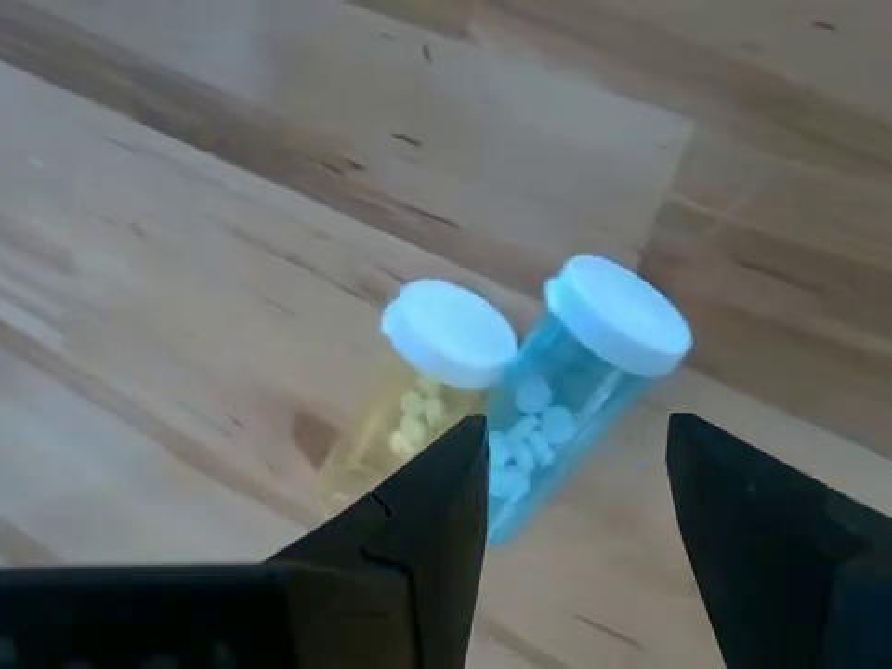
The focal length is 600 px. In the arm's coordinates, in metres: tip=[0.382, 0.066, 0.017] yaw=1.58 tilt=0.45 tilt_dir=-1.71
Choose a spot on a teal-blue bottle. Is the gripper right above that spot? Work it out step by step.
Teal-blue bottle: pixel (564, 402)
Where the gripper would land: (615, 406)
Error right in the picture ≈ -0.010 m
Error up in the picture ≈ 0.000 m
Picture right, in the arm's axes = (cos(yaw), sin(yaw)) = (cos(1.58), sin(1.58)) = (-0.009, 1.000)
Picture up, in the arm's axes = (-sin(yaw), cos(yaw)) = (-1.000, -0.009)
Move = error right * picture right + error up * picture up = -0.010 * (-0.009, 1.000) + 0.000 * (-1.000, -0.009) = (0.000, -0.010) m
New position = tip + move = (0.382, 0.066) + (0.000, -0.010) = (0.382, 0.056) m
Length of the move = sqrt(0.000^2 + (-0.010)^2) = 0.010 m
Lined up (within 0.02 m)? 0.010 < 0.02, so yes
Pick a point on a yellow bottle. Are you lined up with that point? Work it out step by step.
Yellow bottle: pixel (411, 402)
Where the gripper would land: (615, 406)
Error right in the picture ≈ -0.052 m
Error up in the picture ≈ -0.009 m
Picture right, in the arm's axes = (cos(yaw), sin(yaw)) = (cos(1.58), sin(1.58)) = (-0.009, 1.000)
Picture up, in the arm's axes = (-sin(yaw), cos(yaw)) = (-1.000, -0.009)
Move = error right * picture right + error up * picture up = -0.052 * (-0.009, 1.000) + (-0.009) * (-1.000, -0.009) = (0.009, -0.052) m
New position = tip + move = (0.382, 0.066) + (0.009, -0.052) = (0.391, 0.014) m
Length of the move = sqrt(0.009^2 + (-0.052)^2) = 0.053 m
Lined up (within 0.02 m)? 0.053 >= 0.02, so no
